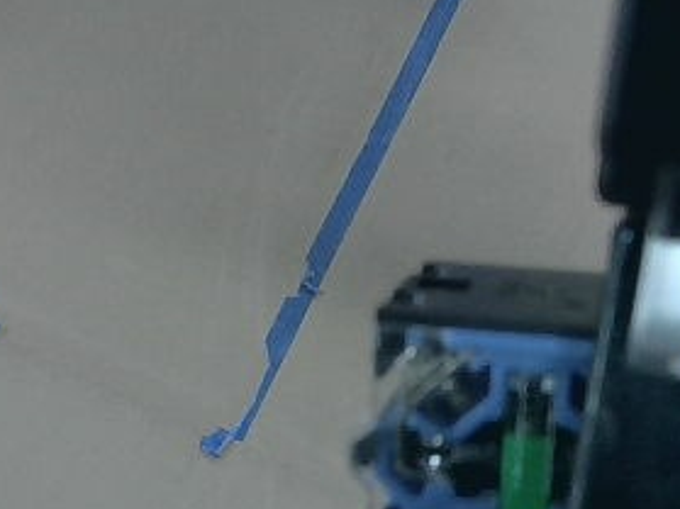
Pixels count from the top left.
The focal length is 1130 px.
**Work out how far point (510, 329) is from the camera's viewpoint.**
14.6 centimeters or so.

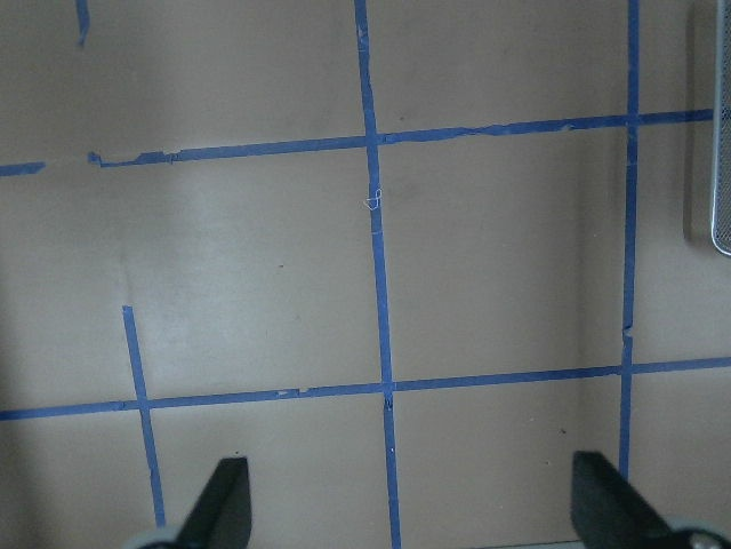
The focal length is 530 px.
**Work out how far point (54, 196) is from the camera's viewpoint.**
49.6 centimeters or so.

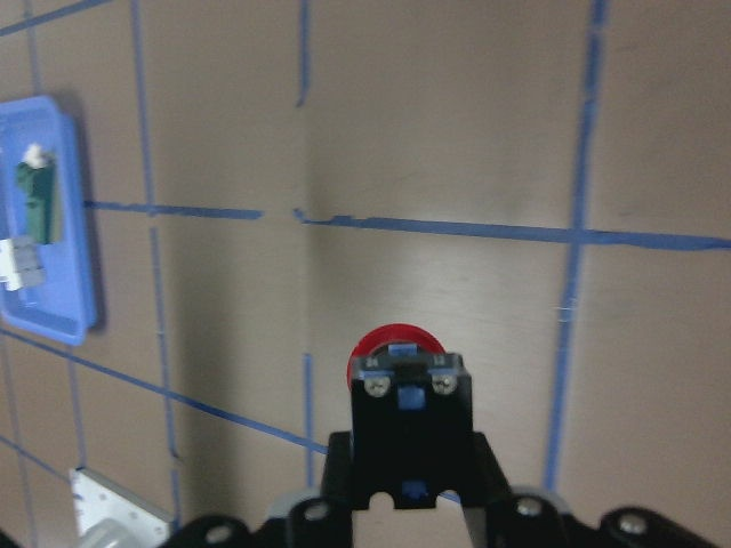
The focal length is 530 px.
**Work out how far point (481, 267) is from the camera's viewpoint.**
41.9 centimeters or so.

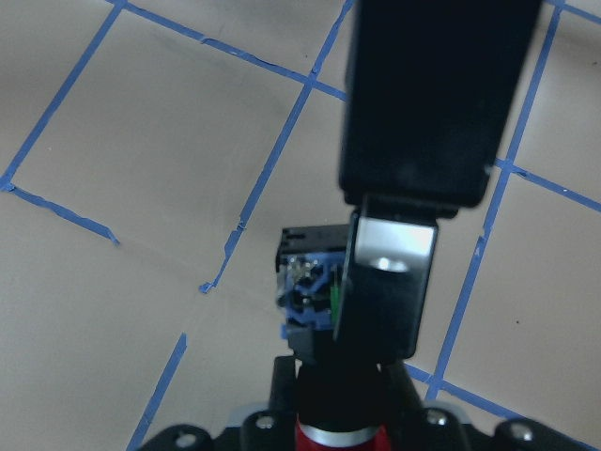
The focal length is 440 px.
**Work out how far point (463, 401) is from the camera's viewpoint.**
42.2 centimeters or so.

